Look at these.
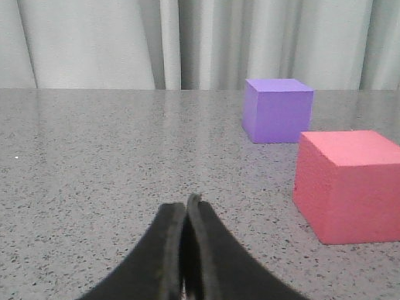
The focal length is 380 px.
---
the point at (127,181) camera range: 13 in.
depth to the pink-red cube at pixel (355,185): 10 in.
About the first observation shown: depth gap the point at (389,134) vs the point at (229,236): 14 in.
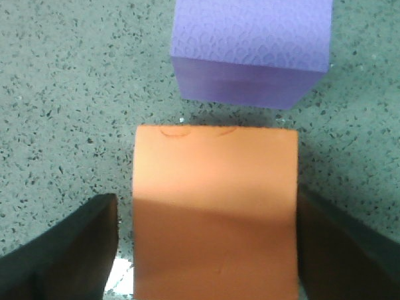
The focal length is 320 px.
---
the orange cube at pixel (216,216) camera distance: 5 in.
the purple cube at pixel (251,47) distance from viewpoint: 5 in.
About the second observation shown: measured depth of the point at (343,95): 7 in.
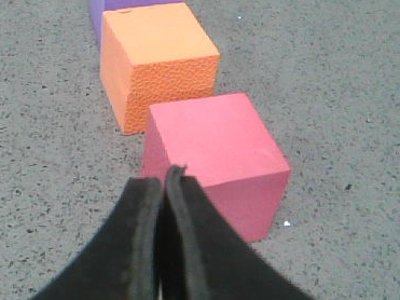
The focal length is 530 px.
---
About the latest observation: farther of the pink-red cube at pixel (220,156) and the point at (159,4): The point at (159,4).
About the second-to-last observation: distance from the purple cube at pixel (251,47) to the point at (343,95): 3 in.
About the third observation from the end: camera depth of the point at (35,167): 14 in.
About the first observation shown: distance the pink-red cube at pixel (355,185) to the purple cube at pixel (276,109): 7 in.
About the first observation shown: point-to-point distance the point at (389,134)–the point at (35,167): 16 in.
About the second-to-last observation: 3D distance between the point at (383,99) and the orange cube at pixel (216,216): 5 in.
